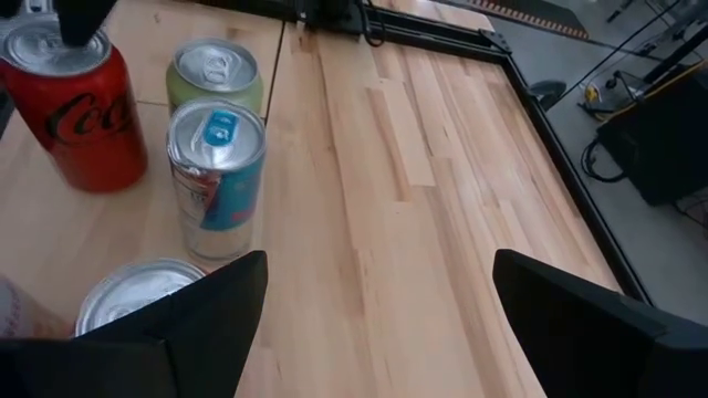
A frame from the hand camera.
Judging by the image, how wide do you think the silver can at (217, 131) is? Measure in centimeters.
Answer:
Approx. 4.8 cm
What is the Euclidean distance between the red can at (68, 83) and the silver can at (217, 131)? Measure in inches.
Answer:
Approx. 3.7 in
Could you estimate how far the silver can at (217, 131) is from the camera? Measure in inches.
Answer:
Approx. 7.8 in
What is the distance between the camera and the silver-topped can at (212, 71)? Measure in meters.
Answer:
Approx. 0.237 m
